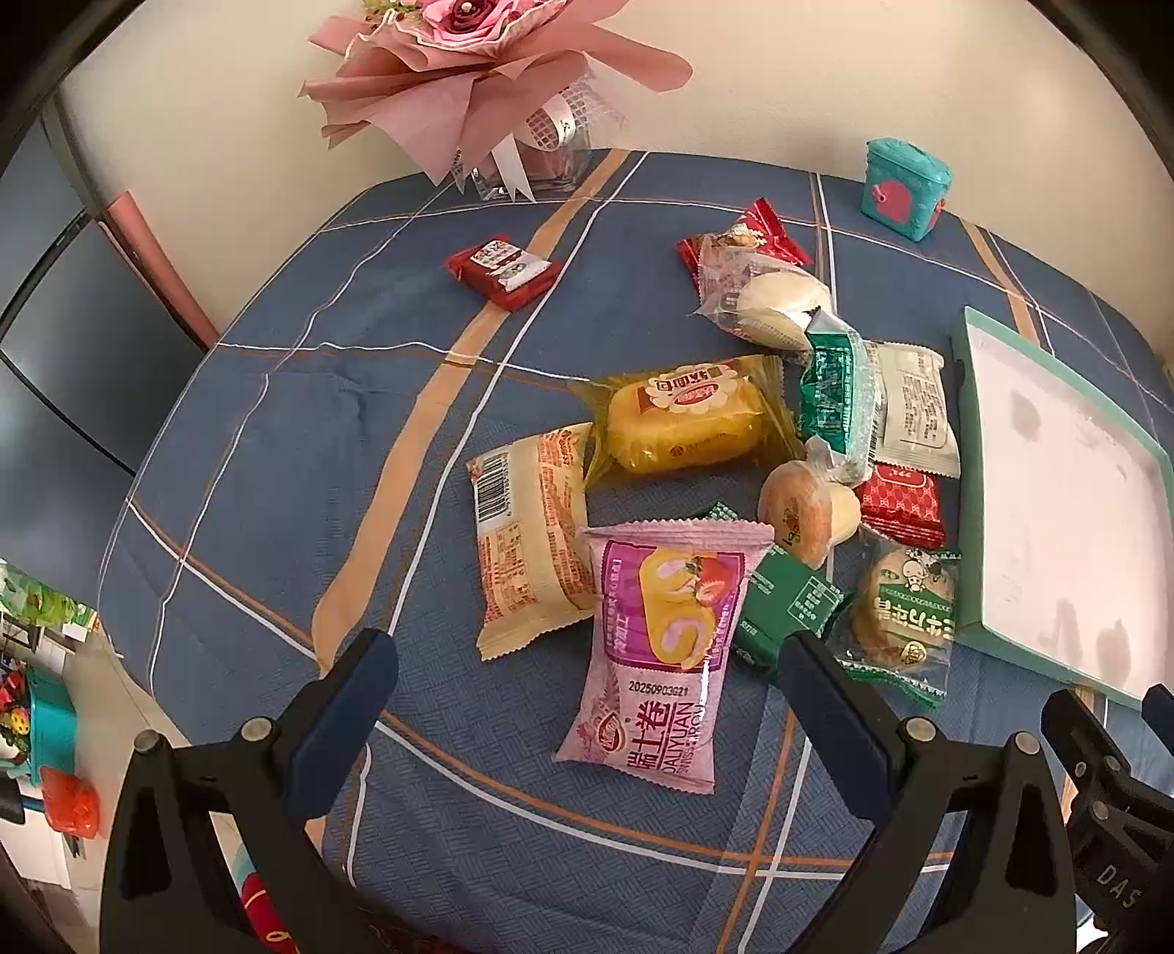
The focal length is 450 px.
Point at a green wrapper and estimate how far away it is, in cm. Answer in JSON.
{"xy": [789, 606], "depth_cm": 15.9}
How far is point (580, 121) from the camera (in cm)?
27.2
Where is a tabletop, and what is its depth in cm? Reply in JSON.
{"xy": [294, 412], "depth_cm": 28.8}
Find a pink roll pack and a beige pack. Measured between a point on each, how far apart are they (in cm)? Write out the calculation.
Pink roll pack: at (661, 654), depth ≈ 13.7 cm
Beige pack: at (529, 544), depth ≈ 17.6 cm
Difference across the image ≈ 5.6 cm
Depth difference = 17.6 - 13.7 = 3.9 cm
Straight-line distance = √(difference across the image² + depth difference²) = √(5.6² + 3.9²) = 6.8 cm
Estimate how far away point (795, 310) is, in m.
0.206
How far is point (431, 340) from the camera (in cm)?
29.4
